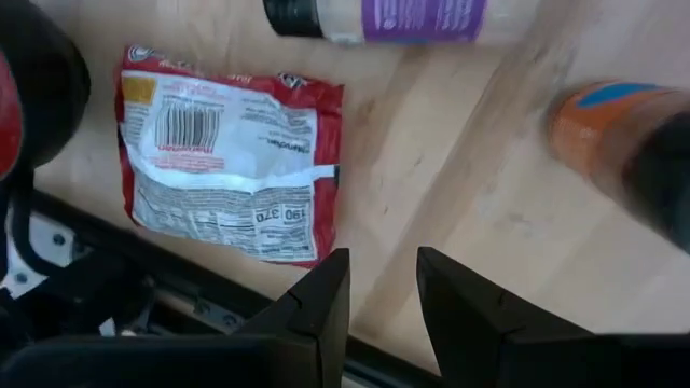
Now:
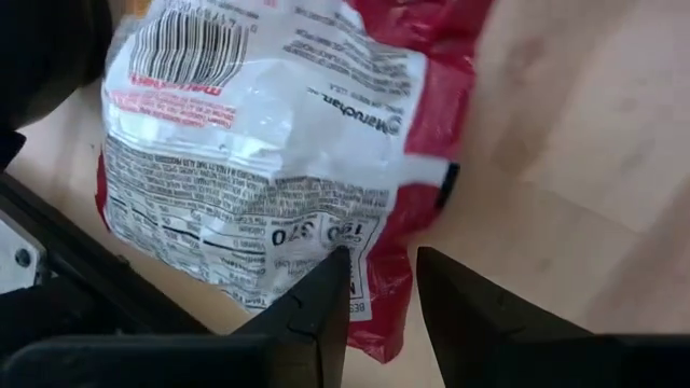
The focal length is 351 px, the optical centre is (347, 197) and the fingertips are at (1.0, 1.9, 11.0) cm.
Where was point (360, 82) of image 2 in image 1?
[285, 128]
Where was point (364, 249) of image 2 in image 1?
[307, 218]
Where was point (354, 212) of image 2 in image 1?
[296, 200]
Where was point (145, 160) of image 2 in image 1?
[180, 191]
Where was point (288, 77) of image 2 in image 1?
[246, 132]
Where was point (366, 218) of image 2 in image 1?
[303, 201]
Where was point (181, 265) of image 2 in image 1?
[205, 238]
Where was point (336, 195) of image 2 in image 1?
[286, 193]
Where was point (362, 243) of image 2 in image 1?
[305, 216]
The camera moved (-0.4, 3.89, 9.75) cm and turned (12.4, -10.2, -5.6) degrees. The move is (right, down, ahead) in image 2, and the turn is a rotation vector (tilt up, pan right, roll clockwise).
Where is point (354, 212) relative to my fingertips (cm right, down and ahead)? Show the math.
In image 1: (296, 200)
Lens distortion: small
With the camera's turn undone = (296, 200) rotated by (-12.4, 10.2, 5.6) degrees = (355, 275)
Shift in y = 275 - 212 = 63 px
Pixels from centre = 275 - 197 = 78 px
Depth = (focal length * move down - pixels from centre * move ahead) / shift = (351 * 3.89 - 78 * 9.75) / 63 = (1365.39 - 760.5) / 63 = 604.89 / 63 = 9.6 cm
Right of the camera = (x - centre x) * depth / focal length = (354 - 347) * 9.6 / 351 = 0.2 cm
Down from the camera = (y - centre y) * depth / focal length = (212 - 197) * 9.6 / 351 = 0.4 cm
From the fingertips = (right, down, depth) - fingertips = (0.2, 0.4, 9.6) - (1.0, 1.9, 11.0) = (-0.8, -1.5, -1.4) cm
Would the fingertips close on that exact spot? no
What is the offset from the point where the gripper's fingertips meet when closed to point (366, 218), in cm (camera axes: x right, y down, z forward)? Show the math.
In image 1: (303, 201)
Lens distortion: small
With the camera's turn undone = (303, 201) rotated by (-12.4, 10.2, 5.6) degrees = (362, 277)
Shift in y = 277 - 218 = 59 px
Pixels from centre = 277 - 197 = 80 px
Depth = (focal length * move down - pixels from centre * move ahead) / shift = (351 * 3.89 - 80 * 9.75) / 59 = (1365.39 - 780) / 59 = 585.39 / 59 = 9.9 cm
Right of the camera = (x - centre x) * depth / focal length = (366 - 347) * 9.9 / 351 = 0.5 cm
Down from the camera = (y - centre y) * depth / focal length = (218 - 197) * 9.9 / 351 = 0.6 cm
From the fingertips = (right, down, depth) - fingertips = (0.5, 0.6, 9.9) - (1.0, 1.9, 11.0) = (-0.5, -1.3, -1.1) cm
Would the fingertips close on that exact spot? maybe
